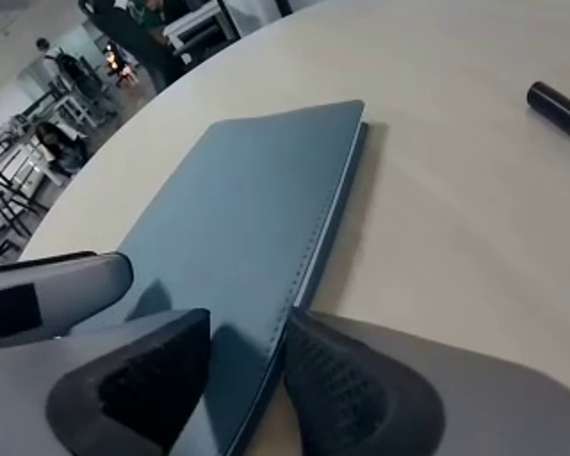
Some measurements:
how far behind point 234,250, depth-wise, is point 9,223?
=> about 215.0 centimetres
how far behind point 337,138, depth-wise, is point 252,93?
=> about 14.1 centimetres
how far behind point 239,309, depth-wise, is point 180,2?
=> about 212.3 centimetres
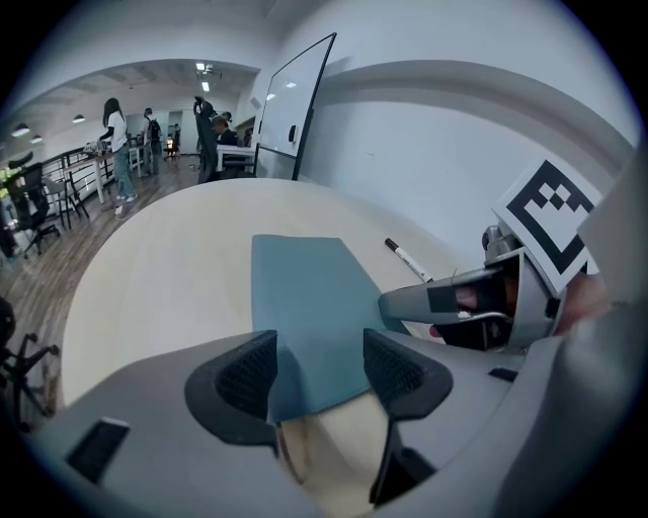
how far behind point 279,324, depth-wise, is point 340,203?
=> about 42.0 centimetres
